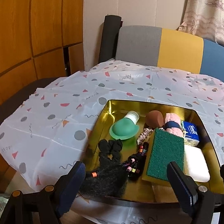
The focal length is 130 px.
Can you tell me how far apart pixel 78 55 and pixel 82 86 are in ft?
3.204

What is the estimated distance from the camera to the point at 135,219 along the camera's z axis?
0.530ft

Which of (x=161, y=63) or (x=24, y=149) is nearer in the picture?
(x=24, y=149)

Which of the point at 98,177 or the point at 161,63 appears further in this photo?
the point at 161,63

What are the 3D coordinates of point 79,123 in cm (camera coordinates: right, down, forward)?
(-9.7, 3.1, 36.6)

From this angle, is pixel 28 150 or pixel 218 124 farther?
pixel 218 124

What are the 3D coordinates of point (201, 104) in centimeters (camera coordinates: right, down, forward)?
(41.0, -4.9, 48.0)

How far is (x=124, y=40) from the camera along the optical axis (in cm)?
101.7

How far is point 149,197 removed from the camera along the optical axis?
0.615ft

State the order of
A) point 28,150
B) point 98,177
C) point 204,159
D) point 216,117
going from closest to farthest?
1. point 98,177
2. point 204,159
3. point 28,150
4. point 216,117

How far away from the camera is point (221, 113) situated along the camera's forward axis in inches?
17.10

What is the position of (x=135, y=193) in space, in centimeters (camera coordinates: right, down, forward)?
(4.0, 15.2, 19.9)

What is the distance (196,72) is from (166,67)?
269 millimetres

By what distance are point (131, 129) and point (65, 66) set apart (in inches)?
46.97

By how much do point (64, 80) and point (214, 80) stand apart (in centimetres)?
99.6

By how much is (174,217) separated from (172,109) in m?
0.294

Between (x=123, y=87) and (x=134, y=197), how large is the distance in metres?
0.458

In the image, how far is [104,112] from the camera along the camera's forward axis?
1.158ft

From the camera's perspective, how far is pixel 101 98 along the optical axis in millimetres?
461

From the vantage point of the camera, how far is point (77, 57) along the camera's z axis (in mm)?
1339

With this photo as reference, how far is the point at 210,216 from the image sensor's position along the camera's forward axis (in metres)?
0.034

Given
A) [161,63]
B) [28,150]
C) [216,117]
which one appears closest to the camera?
[28,150]

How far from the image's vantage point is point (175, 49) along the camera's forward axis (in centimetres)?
87.7
